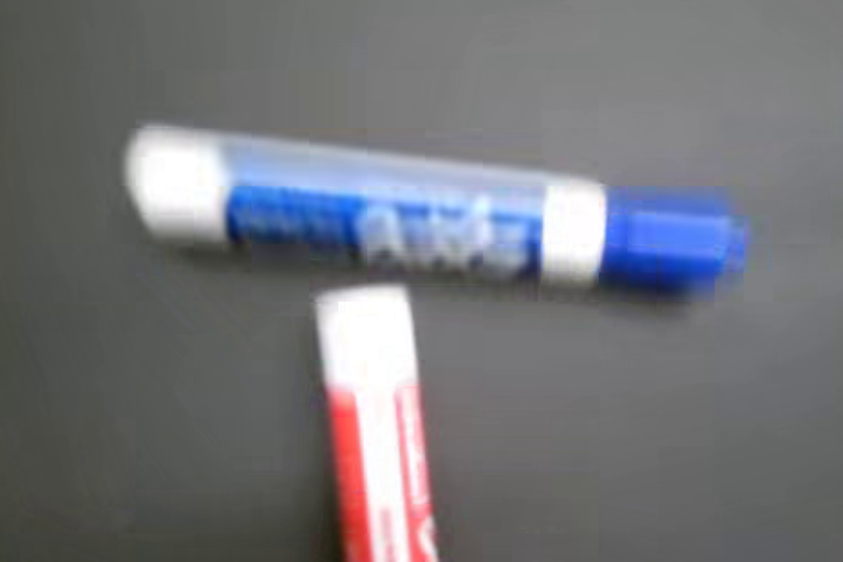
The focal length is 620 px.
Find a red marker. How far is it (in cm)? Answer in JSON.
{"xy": [364, 322], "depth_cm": 11.8}
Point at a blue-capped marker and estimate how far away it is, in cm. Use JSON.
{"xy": [203, 187], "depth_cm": 13.2}
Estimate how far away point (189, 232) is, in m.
0.137
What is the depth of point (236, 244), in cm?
14.1
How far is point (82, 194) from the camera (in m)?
0.154
